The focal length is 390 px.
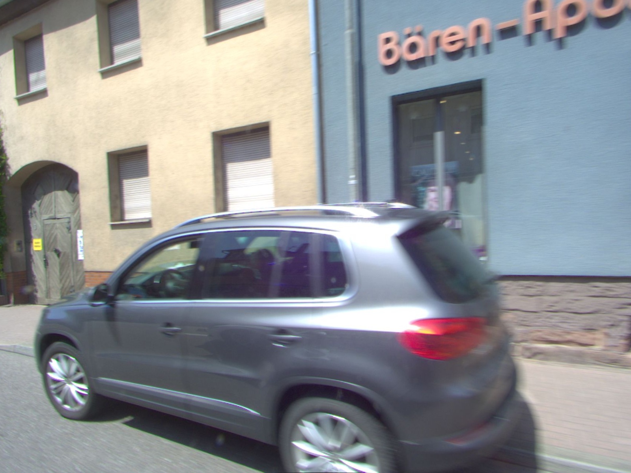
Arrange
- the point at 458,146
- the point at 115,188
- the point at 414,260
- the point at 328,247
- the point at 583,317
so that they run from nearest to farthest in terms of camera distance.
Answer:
the point at 414,260, the point at 328,247, the point at 583,317, the point at 458,146, the point at 115,188

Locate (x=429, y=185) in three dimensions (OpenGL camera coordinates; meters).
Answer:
(1.52, 0.65, -5.14)

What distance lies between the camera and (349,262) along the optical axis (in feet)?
6.95

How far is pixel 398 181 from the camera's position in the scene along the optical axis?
5.00 meters

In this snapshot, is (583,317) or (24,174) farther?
(24,174)

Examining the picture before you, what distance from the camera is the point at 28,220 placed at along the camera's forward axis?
354 inches

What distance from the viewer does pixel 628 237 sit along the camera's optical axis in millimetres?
3767

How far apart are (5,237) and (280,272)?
9.45 meters

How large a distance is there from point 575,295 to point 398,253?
307cm

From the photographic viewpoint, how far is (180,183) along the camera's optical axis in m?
6.42

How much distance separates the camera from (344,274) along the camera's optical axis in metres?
2.11

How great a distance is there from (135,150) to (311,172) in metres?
3.76

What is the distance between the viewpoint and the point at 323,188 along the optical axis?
5.19 m

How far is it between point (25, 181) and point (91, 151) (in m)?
2.90

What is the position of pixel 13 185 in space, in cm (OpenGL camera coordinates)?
(-687, 111, -894)

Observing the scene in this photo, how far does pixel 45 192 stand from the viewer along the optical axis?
864 centimetres

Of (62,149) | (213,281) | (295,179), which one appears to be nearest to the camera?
(213,281)

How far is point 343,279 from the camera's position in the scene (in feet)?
7.04

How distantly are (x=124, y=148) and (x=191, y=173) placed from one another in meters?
1.68

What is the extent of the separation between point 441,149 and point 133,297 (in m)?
3.73

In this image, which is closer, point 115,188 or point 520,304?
point 520,304

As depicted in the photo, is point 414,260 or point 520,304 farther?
point 520,304

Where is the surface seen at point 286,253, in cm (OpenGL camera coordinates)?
(-17, -10, -229)
